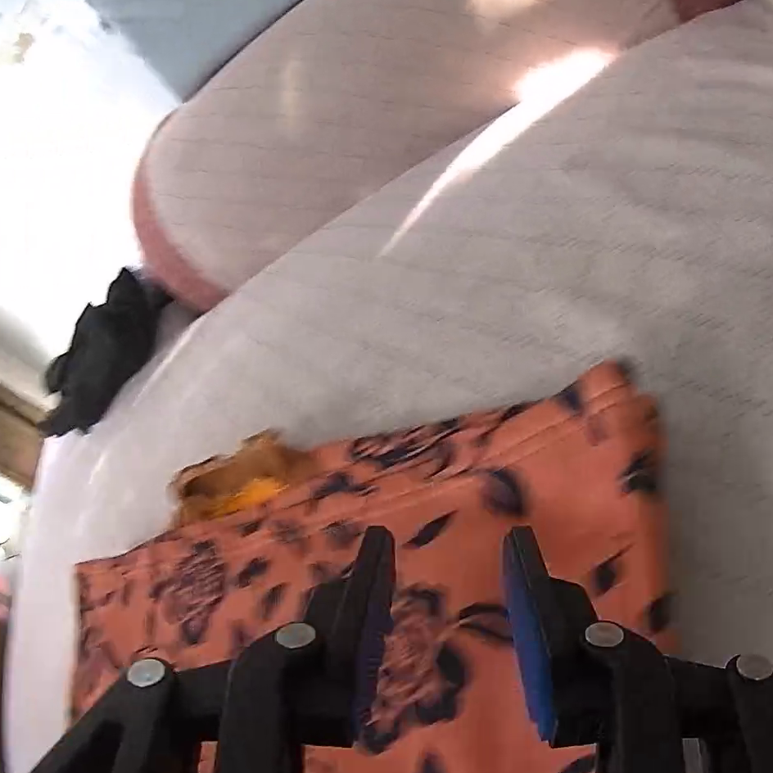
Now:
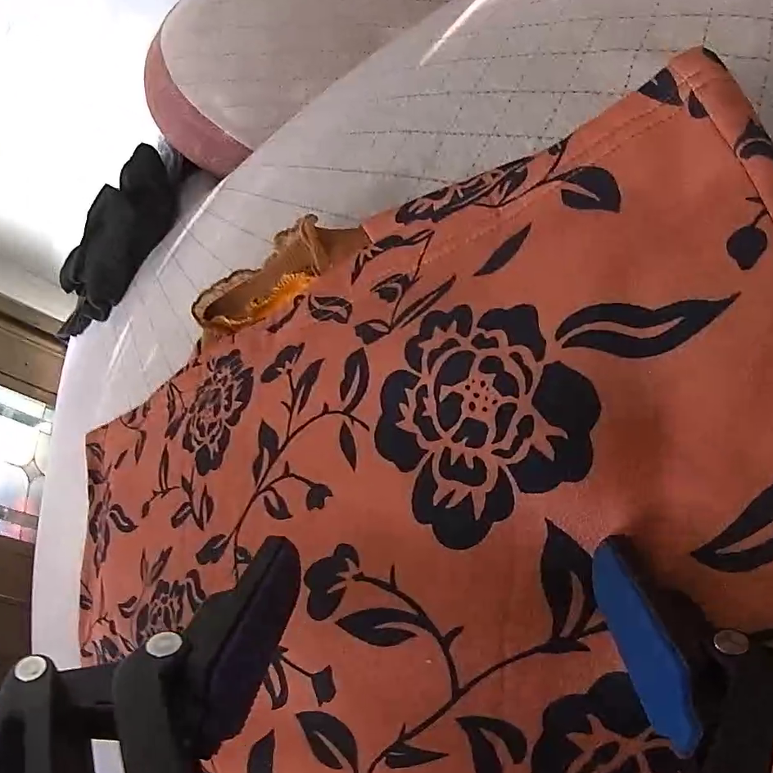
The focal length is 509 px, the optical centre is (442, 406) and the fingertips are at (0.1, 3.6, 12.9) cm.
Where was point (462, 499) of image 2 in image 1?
[379, 720]
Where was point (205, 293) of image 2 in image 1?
[185, 470]
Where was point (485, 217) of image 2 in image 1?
[419, 487]
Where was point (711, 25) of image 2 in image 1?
[645, 268]
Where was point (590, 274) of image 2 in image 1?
[491, 573]
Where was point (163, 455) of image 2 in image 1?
[149, 614]
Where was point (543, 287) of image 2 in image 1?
[455, 574]
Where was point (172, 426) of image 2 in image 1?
[155, 589]
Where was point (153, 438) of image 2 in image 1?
[138, 592]
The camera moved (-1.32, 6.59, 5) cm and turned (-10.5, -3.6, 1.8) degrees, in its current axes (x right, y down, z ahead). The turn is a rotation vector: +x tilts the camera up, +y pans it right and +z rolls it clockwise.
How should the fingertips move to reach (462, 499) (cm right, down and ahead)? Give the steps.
Match in image 1: (379, 720)
Lens distortion: too large to triangulate
Depth ≈ 14.1 cm
Right of the camera = (x − centre x) × depth ÷ focal length = (462 − 442) × 14.1 ÷ 509 = 0.6 cm
Down from the camera = (y − centre y) × depth ÷ focal length = (499 − 406) × 14.1 ÷ 509 = 2.6 cm
Offset = (right, down, depth) − fingertips = (0.6, 2.6, 14.1) − (0.1, 3.6, 12.9) = (0.5, -1.0, 1.2) cm
Between the fingers? maybe
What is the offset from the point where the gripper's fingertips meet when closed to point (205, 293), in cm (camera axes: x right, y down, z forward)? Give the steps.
Match in image 1: (185, 470)
Lens distortion: too large to triangulate
Depth ≈ 30.4 cm
Right of the camera ≈ -15.7 cm
Down from the camera ≈ -7.5 cm
Offset = (right, down, depth) − fingertips = (-15.7, -7.5, 30.4) − (0.1, 3.6, 12.9) = (-15.8, -11.1, 17.5) cm
Between the fingers? no
